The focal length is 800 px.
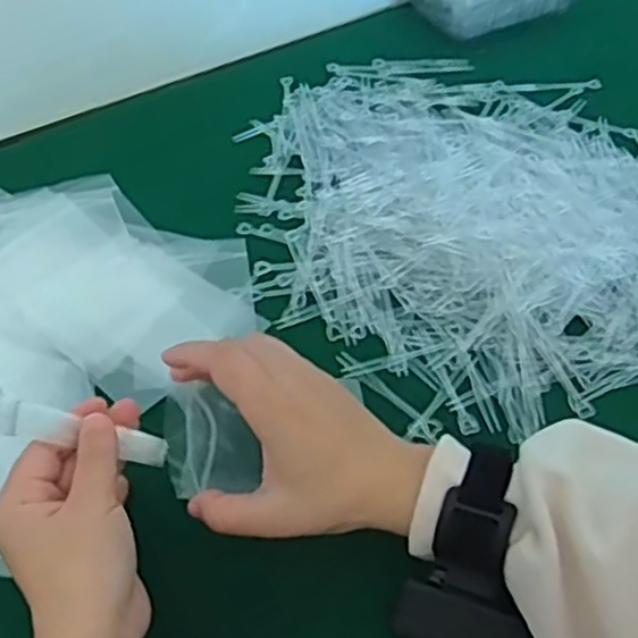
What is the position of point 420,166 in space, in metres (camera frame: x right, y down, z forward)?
(0.075, -0.111, 0.600)

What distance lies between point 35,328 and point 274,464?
230mm

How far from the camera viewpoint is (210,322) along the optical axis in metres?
0.549

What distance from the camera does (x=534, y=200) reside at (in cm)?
56.7

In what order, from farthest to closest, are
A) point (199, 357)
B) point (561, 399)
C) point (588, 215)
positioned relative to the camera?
point (588, 215) > point (561, 399) > point (199, 357)

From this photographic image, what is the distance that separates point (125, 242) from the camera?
588 mm

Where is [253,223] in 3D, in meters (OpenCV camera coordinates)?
(-0.048, -0.070, 0.611)

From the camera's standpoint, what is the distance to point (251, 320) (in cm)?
54.7

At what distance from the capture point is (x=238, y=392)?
15.35 inches

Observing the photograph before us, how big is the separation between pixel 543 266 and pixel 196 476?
0.272 meters

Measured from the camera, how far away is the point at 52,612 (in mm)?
345

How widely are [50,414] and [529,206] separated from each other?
0.349 metres

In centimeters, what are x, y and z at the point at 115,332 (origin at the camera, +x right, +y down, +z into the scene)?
(-13.5, 1.0, 54.1)

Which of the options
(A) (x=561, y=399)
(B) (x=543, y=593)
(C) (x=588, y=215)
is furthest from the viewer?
(C) (x=588, y=215)

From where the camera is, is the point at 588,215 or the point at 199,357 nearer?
the point at 199,357

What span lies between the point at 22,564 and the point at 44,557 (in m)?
0.011

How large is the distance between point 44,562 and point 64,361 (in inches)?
7.01

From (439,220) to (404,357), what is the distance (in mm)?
105

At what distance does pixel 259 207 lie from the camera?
0.621 m

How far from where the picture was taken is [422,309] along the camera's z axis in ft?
1.779

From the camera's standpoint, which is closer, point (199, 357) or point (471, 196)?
point (199, 357)

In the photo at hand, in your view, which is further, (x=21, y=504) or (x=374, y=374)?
(x=374, y=374)

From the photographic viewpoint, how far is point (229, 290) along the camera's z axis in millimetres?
567
